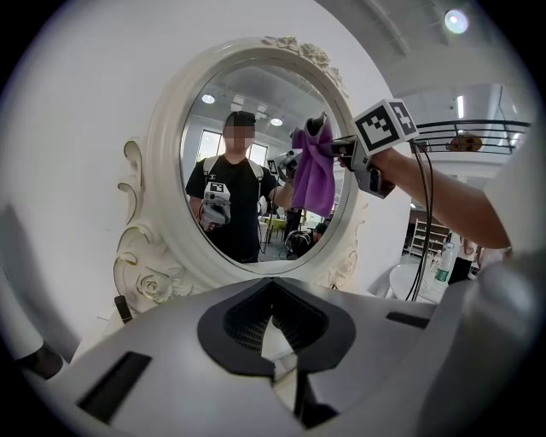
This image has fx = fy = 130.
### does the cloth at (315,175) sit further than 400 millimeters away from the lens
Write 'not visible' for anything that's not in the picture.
No

